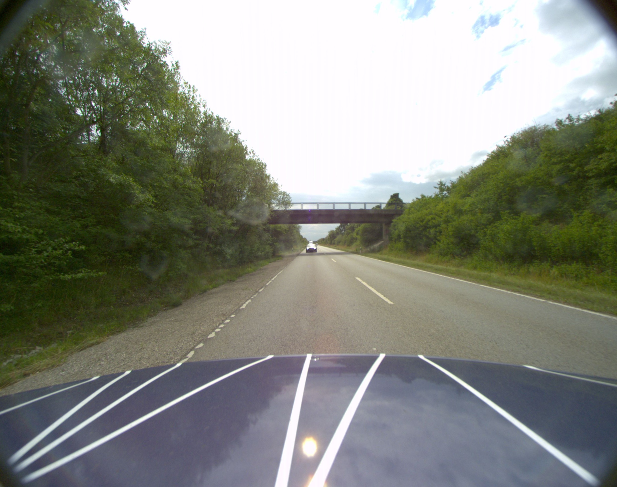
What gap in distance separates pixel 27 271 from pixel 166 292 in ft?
13.1

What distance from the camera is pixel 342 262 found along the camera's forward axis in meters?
17.4

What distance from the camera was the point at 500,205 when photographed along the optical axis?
14.1 m

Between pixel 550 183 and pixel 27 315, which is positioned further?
pixel 550 183

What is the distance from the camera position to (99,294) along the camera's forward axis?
5.97 m

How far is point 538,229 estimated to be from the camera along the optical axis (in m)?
10.5

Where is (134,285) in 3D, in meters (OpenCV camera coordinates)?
(-5.95, 1.35, 7.36)

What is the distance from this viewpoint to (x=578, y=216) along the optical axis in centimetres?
1037

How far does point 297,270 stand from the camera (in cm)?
1350

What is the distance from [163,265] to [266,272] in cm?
558

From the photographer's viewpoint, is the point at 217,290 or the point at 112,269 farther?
the point at 217,290

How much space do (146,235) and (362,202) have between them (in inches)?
1130

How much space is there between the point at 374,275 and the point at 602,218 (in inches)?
403

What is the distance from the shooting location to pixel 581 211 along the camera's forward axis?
405 inches

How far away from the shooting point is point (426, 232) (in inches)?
775

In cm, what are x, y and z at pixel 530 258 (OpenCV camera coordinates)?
(1016, 60, 999)

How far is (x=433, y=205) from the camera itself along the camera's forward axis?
69.7 ft

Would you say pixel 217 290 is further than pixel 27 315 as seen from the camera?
Yes

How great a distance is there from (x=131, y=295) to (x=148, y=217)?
2815 mm

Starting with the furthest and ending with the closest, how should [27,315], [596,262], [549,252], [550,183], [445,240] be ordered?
[445,240] → [550,183] → [549,252] → [596,262] → [27,315]

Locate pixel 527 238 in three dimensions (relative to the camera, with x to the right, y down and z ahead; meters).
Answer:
(10.07, -0.35, 10.01)

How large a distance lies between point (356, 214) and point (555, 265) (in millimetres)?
24543

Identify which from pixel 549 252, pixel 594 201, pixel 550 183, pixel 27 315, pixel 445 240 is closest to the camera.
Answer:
pixel 27 315
